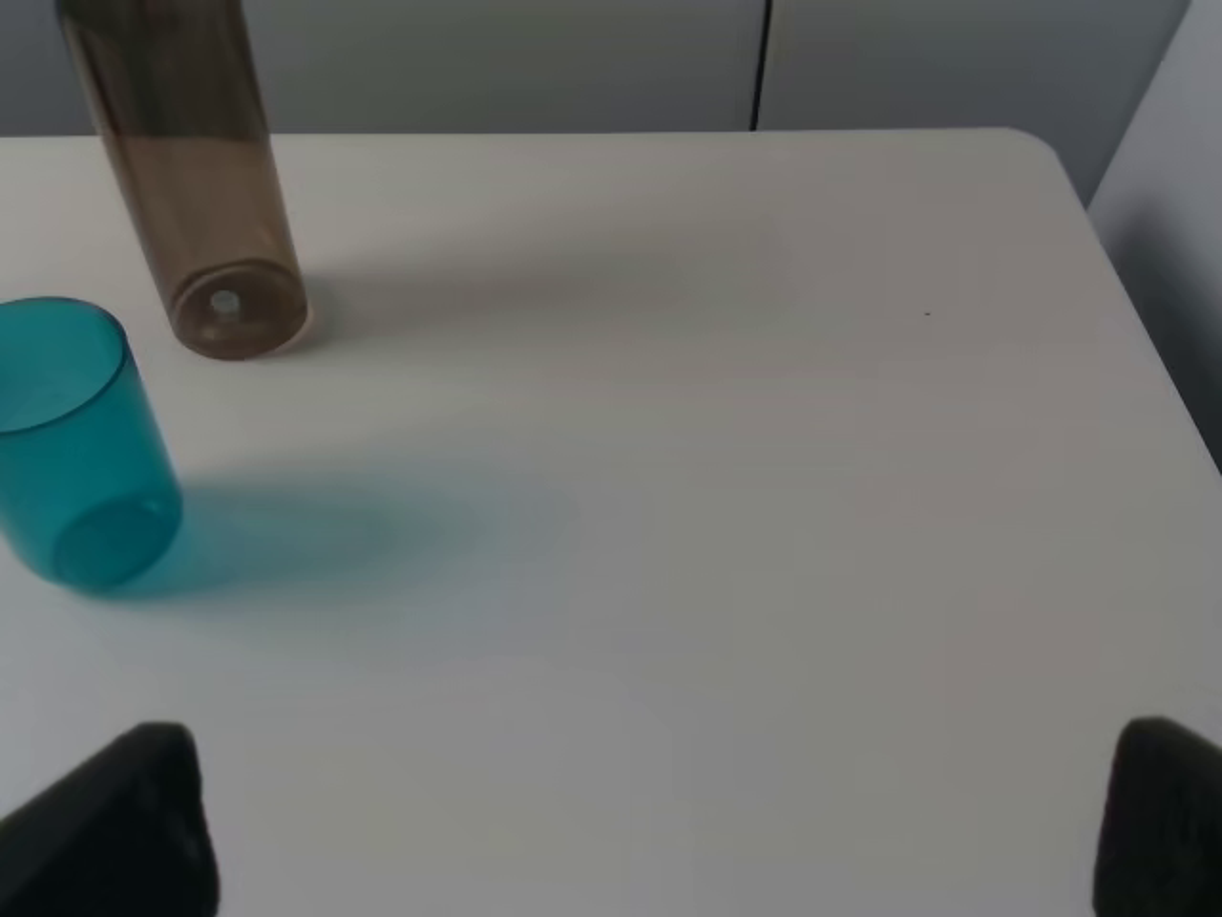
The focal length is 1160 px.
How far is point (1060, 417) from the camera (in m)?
0.516
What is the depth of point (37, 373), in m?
0.427
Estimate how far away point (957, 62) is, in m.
0.731
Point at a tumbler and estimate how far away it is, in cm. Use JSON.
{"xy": [75, 446], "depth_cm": 38.8}
